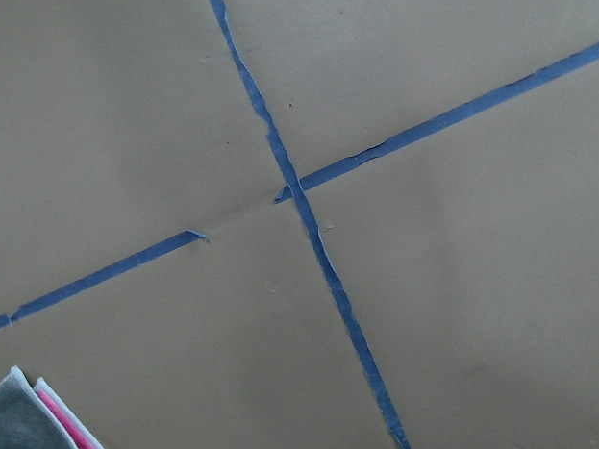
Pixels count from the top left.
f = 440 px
(1) Pixel (425, 382) to pixel (26, 333), how far in millimeters?
Solution: 330 mm.
(2) Tell me: pixel (429, 184) or pixel (124, 442), which is nearer the camera?
Solution: Pixel (429, 184).
(3) Looking at this photo, what's the depth of pixel (26, 333) in millimeters?
Solution: 378 mm.
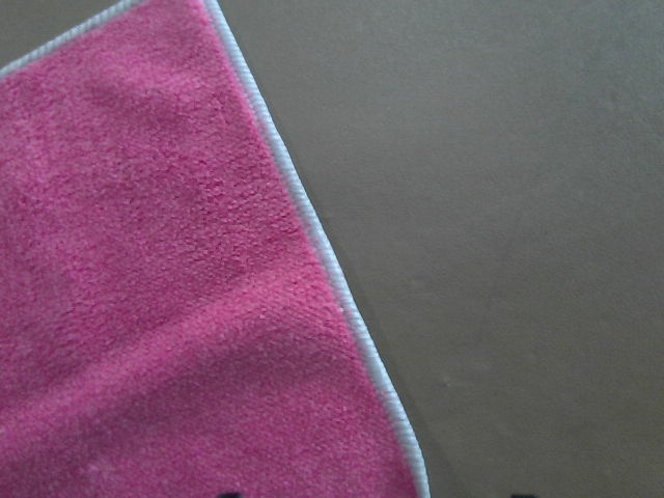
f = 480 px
(4) Pixel (564, 423) to pixel (21, 162), how far in millimeters?
Solution: 235 mm.
(5) Tell me: pixel (521, 194) or pixel (90, 201), which is nearer the camera?
Solution: Pixel (521, 194).
(6) Looking at this photo, what's the depth of pixel (564, 423) in millimeters?
Solution: 160 mm.
